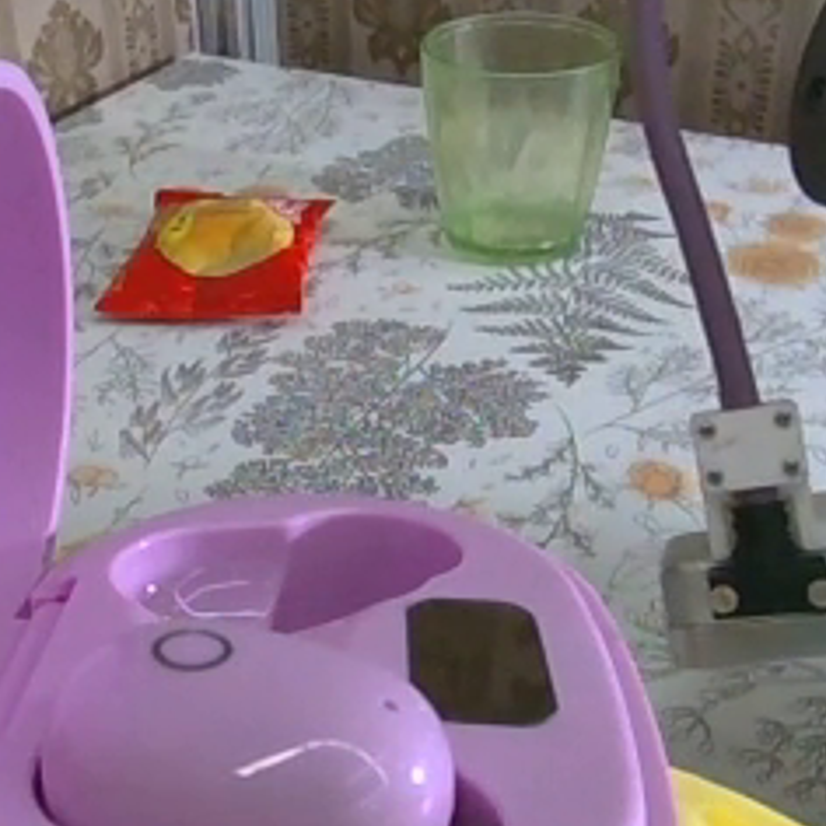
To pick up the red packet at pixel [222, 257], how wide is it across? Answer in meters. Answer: 0.078
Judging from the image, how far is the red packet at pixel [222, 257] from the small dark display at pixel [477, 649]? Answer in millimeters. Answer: 501
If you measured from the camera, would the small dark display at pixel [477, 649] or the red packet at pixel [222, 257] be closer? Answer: small dark display
